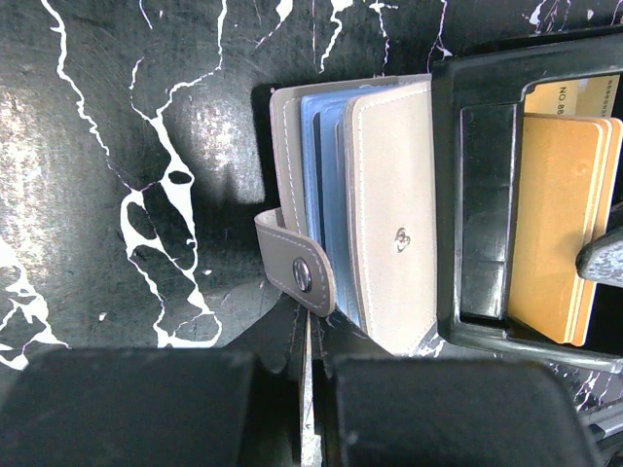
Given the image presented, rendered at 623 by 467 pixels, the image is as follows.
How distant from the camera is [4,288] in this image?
0.118 m

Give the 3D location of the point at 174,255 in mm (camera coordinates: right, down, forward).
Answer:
(-50, 7, 137)

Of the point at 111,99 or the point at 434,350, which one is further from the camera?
the point at 434,350

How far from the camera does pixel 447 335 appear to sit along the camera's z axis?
0.161m

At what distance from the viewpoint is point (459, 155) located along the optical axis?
0.130 meters

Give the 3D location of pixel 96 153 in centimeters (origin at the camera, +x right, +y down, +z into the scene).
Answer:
(-6.6, -2.6, 11.6)

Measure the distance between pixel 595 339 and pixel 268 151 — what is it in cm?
14.1

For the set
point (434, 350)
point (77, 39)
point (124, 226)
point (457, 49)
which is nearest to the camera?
point (77, 39)

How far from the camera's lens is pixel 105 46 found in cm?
10.7

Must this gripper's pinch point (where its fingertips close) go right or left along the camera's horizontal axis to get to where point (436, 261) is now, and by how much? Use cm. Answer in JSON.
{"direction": "right", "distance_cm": 5.2}

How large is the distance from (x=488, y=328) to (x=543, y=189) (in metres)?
0.059

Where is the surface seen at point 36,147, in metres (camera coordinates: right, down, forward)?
(-0.080, -0.026, 0.109)

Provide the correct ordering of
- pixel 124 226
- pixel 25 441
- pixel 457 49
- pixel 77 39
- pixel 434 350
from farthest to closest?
pixel 434 350 → pixel 457 49 → pixel 124 226 → pixel 77 39 → pixel 25 441

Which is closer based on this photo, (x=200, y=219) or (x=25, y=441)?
(x=25, y=441)

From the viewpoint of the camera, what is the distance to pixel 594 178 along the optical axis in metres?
0.116

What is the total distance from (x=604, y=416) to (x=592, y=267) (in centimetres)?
36.9

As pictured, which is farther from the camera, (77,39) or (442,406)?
(77,39)

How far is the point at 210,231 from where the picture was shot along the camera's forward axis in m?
0.140

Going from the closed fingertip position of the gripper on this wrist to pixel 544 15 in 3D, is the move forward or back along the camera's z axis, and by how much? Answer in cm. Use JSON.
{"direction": "forward", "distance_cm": 2.0}

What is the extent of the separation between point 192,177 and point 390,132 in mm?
68

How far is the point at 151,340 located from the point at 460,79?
14.4cm

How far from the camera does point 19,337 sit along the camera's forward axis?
0.410 feet

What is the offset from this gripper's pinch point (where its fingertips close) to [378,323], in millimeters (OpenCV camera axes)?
(25, 11, -17)

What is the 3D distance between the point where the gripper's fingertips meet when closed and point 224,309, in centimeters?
3.6

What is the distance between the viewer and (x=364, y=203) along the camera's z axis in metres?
0.114

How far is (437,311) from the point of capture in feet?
0.528

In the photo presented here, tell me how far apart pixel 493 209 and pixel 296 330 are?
8.6 cm
